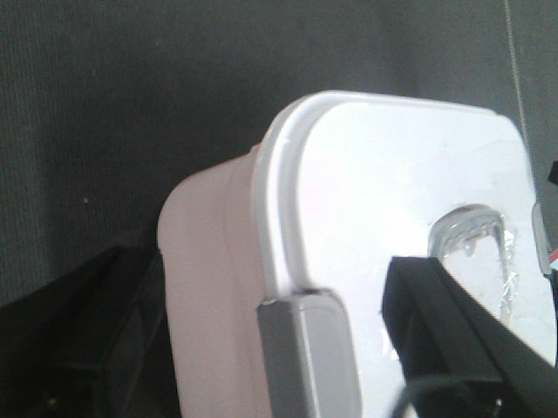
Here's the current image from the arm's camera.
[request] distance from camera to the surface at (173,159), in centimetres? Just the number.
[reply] 31.9
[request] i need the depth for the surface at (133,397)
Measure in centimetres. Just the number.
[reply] 24.1
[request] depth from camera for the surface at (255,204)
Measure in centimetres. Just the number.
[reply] 17.4
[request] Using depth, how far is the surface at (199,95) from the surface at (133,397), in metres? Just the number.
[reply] 0.219
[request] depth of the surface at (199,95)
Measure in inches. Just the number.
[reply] 13.6
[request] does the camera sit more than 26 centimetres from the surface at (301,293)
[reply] no
